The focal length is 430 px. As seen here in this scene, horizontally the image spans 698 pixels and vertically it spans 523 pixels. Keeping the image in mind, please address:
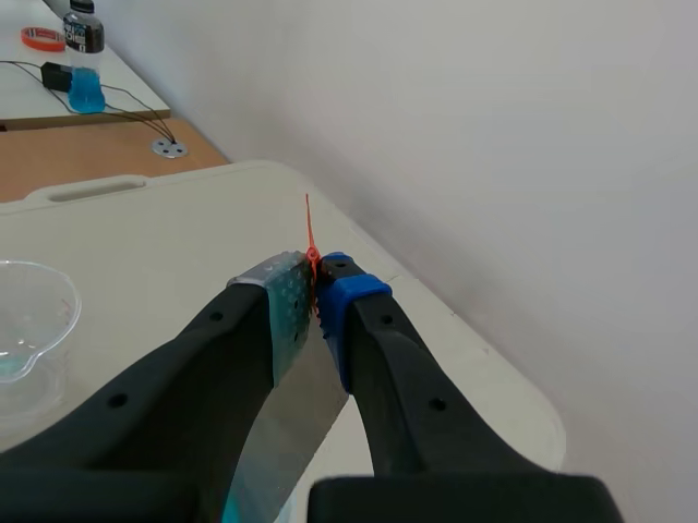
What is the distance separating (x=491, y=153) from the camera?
1.902ft

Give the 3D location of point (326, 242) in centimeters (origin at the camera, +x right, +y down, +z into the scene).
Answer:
(-3.8, -2.1, 56.1)

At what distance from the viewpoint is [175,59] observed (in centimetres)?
98.3

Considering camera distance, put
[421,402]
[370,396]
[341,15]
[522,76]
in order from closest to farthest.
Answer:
[421,402] → [370,396] → [522,76] → [341,15]

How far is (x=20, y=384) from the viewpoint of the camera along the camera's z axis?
25.5 centimetres

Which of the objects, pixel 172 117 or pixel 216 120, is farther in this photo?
pixel 172 117

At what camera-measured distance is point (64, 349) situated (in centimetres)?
27.1

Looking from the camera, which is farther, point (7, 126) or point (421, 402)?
point (7, 126)

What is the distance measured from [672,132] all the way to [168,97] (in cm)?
104.4

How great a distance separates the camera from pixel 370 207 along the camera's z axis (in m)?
0.754

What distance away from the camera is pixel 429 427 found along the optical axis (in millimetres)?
61

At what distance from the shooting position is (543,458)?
440 millimetres

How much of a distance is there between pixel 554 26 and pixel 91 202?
55.5cm

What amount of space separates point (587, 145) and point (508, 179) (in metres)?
0.105

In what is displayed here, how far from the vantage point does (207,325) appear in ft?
0.279

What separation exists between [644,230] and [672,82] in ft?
0.526

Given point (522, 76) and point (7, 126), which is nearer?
point (522, 76)

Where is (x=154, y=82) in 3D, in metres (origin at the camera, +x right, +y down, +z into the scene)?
(-0.514, -0.451, 1.078)

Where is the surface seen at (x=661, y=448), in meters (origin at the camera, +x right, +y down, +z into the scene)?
(0.402, 0.250, 0.553)

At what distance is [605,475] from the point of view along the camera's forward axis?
0.626 meters

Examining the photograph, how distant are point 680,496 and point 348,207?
2.119ft

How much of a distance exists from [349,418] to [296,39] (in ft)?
2.078

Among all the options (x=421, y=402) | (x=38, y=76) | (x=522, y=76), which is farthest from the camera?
(x=38, y=76)
